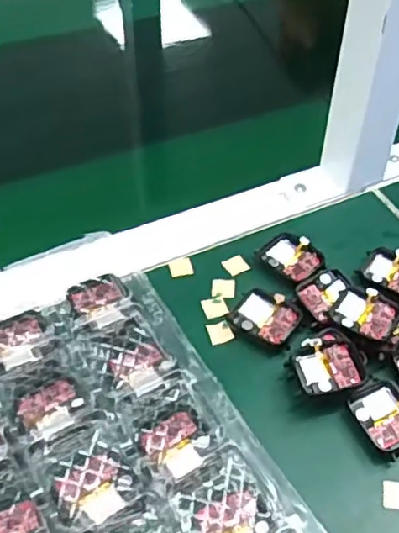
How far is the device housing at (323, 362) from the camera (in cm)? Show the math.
Edges: (298, 381), (362, 352)
Actual size ≈ 4.4 cm
Apparent size = sqrt((362 - 298)^2 + (381 - 352)^2) = 70 px
Focal length ≈ 640 px
Depth = focal length * actual size / apparent size = 640 * 4.4 / 70 = 40.2 cm
